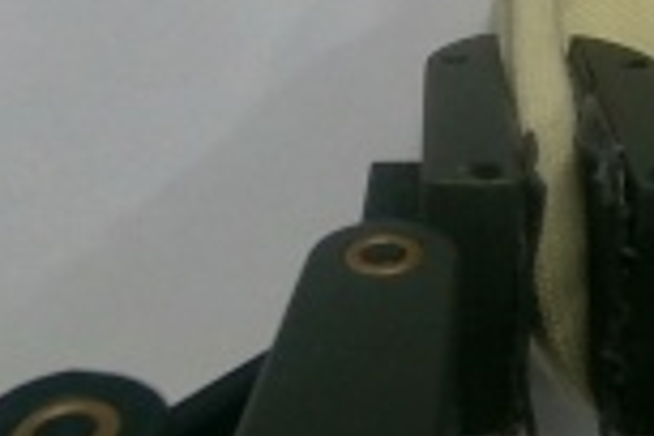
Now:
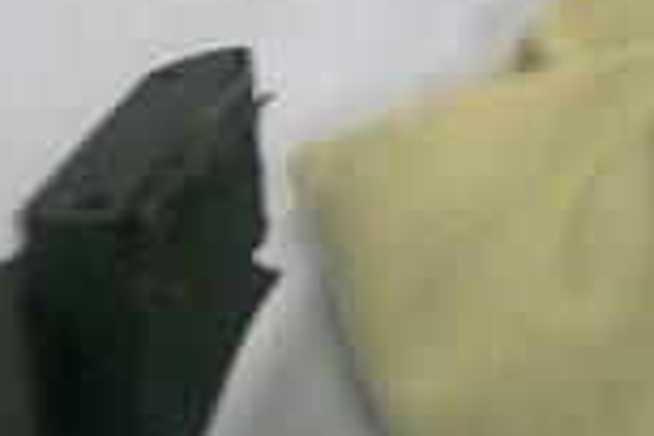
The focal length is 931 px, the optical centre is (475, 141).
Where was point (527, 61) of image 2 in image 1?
moved
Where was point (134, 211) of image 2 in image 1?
on the gripper
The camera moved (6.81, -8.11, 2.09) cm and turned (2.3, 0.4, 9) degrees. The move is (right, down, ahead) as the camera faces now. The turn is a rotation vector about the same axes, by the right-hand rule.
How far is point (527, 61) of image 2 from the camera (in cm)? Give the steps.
Match in image 1: it moved, so can't triangulate
Estimated depth: about 15.6 cm
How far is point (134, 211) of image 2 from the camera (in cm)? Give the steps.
Match in image 1: it moves with the camera, so can't triangulate
Estimated depth: about 7.3 cm
